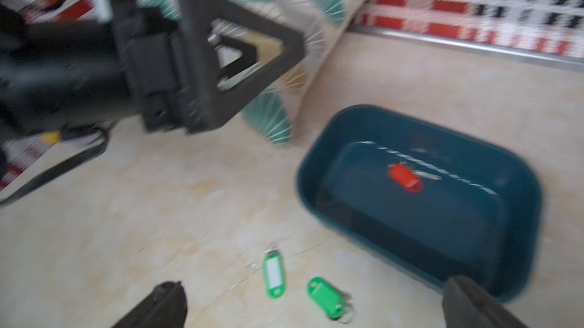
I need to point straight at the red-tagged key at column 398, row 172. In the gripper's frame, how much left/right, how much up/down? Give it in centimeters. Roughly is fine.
12 cm right, 12 cm down
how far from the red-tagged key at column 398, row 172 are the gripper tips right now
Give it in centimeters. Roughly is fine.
32 cm
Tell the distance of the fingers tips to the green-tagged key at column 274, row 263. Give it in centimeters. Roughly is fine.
27 cm
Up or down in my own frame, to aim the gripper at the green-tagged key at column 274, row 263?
down
